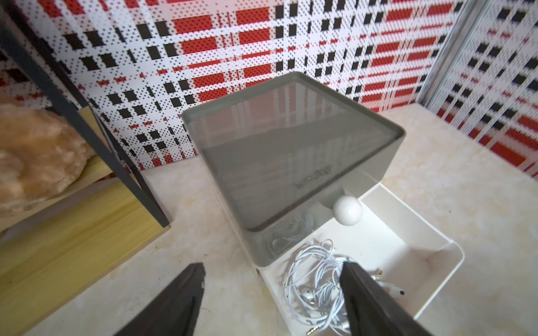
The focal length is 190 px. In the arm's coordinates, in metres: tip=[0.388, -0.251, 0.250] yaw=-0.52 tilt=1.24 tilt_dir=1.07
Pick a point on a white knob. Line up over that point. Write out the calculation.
White knob: pixel (346, 208)
Going straight down, the gripper lands at: (282, 329)
Error right in the picture ≈ 0.069 m
Error up in the picture ≈ 0.068 m
Picture right, in the arm's axes = (cos(yaw), sin(yaw)) = (cos(-0.52), sin(-0.52)) = (0.868, -0.497)
Picture up, in the arm's axes = (-sin(yaw), cos(yaw)) = (0.497, 0.868)
Move = error right * picture right + error up * picture up = 0.069 * (0.868, -0.497) + 0.068 * (0.497, 0.868) = (0.094, 0.025) m
Target = tip + move = (0.388, -0.251) + (0.094, 0.025) = (0.482, -0.226) m
Distance to move = sqrt(0.094^2 + 0.025^2) = 0.097 m
Lined up to begin with (within 0.02 m)? 0.097 >= 0.02, so no
